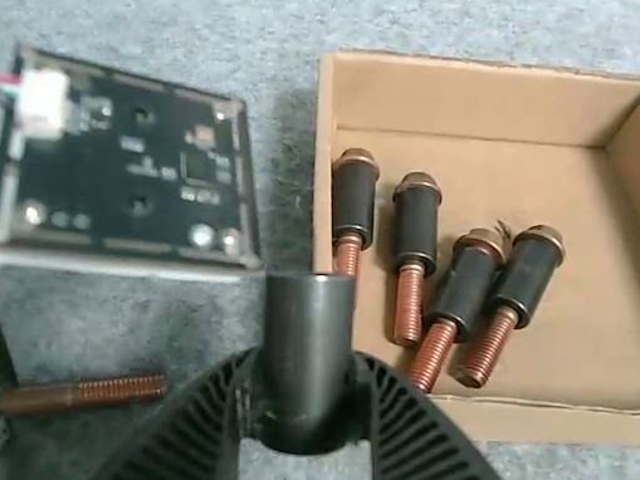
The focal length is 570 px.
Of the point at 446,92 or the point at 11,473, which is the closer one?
the point at 11,473

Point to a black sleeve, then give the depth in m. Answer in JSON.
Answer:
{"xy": [306, 333], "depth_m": 0.114}

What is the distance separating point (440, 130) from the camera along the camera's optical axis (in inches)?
10.62

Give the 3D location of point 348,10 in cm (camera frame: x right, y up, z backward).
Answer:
(1.7, 13.4, -33.6)

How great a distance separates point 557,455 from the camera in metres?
0.183

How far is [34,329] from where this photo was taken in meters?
0.192

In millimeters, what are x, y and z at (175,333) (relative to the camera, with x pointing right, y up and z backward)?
(-50, -32, -196)

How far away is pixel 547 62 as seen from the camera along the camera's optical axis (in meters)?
0.324

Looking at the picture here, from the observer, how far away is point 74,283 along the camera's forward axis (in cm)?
20.4

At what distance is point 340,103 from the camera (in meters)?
0.257

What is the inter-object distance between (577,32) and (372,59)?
17.9 centimetres

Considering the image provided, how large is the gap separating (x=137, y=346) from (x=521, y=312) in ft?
0.441

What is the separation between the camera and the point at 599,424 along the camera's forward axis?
0.540 feet

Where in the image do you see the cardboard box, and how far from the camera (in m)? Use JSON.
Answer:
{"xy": [472, 81], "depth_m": 0.249}

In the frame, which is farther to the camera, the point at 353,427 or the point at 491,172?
the point at 491,172

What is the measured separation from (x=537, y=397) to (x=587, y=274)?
65 millimetres

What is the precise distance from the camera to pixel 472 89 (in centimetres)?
25.3

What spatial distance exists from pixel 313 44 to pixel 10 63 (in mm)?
149

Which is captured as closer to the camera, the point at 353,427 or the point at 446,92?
the point at 353,427
